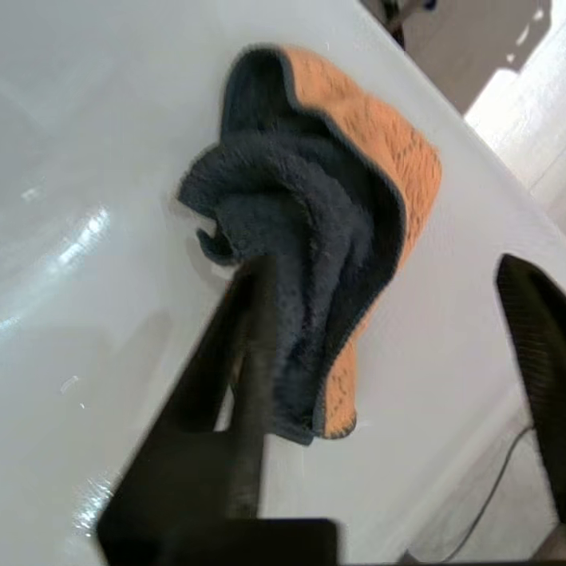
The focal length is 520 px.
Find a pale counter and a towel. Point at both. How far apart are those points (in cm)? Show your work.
Pale counter: at (457, 318), depth ≈ 26.4 cm
Towel: at (313, 216), depth ≈ 19.1 cm
Difference across the image ≈ 8.0 cm
Depth difference = 26.4 - 19.1 = 7.3 cm
Straight-line distance = √(difference across the image² + depth difference²) = √(8.0² + 7.3²) = 10.8 cm
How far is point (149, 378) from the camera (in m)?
0.235
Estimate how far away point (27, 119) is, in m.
0.210
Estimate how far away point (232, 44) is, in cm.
22.2
